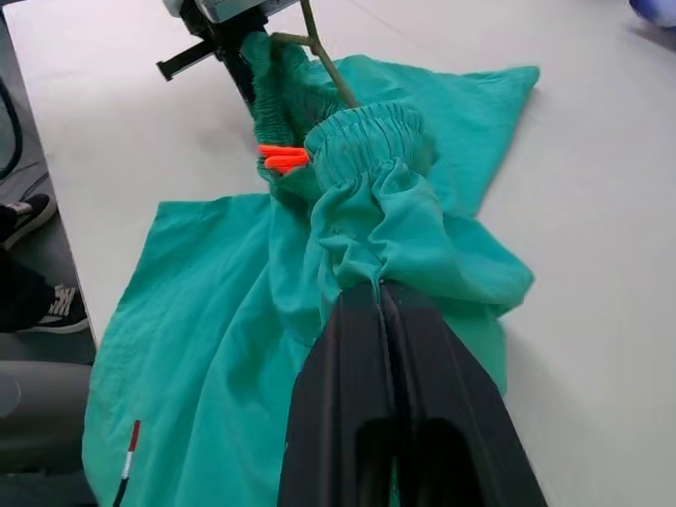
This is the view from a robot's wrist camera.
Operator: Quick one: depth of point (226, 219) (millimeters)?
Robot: Around 272 mm
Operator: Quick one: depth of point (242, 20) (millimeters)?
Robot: Around 263 mm
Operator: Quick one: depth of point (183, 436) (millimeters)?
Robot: Around 193 mm
